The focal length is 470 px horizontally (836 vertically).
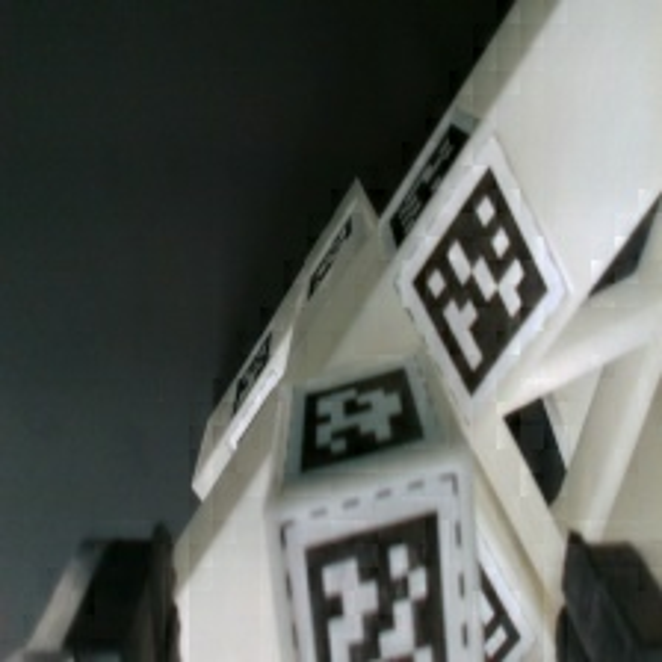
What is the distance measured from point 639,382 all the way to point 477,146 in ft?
0.180

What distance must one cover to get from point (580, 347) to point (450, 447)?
58 millimetres

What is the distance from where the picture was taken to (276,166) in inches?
7.62

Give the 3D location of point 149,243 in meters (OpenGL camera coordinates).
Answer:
(-0.080, 0.020, -0.201)

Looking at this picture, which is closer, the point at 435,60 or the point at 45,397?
the point at 435,60

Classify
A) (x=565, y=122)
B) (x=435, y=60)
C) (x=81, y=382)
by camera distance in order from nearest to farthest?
1. (x=565, y=122)
2. (x=435, y=60)
3. (x=81, y=382)

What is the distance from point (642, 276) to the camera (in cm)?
11.3

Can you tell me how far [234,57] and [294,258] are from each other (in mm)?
51

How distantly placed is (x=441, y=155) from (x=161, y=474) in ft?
0.540

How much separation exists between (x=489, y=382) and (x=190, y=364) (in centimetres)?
14.4

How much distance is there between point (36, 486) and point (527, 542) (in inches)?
8.57

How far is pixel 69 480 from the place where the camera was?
22.2 centimetres

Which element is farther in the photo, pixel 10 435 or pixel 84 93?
pixel 10 435

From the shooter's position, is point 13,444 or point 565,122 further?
point 13,444

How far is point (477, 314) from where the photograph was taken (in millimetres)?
105

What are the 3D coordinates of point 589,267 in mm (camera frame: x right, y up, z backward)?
(56, 7, -103)

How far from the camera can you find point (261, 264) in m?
0.201

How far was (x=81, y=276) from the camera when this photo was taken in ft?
0.669

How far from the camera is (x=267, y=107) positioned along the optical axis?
0.620ft

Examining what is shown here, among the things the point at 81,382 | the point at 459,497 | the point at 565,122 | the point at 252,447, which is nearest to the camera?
the point at 459,497

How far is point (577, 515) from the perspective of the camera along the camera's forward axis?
12.4 centimetres

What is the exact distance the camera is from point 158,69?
0.187m

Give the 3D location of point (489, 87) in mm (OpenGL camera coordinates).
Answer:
(35, 31, -107)
